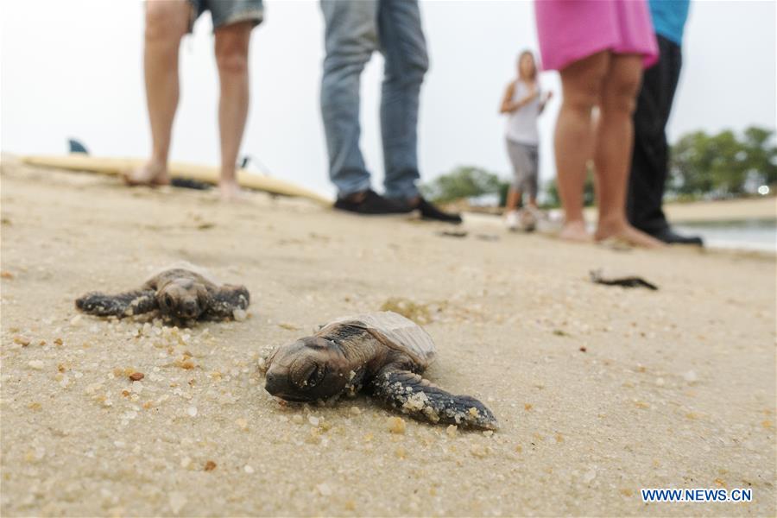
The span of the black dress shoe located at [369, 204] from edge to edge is 0.09 m.
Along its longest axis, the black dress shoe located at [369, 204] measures 0.26 m.
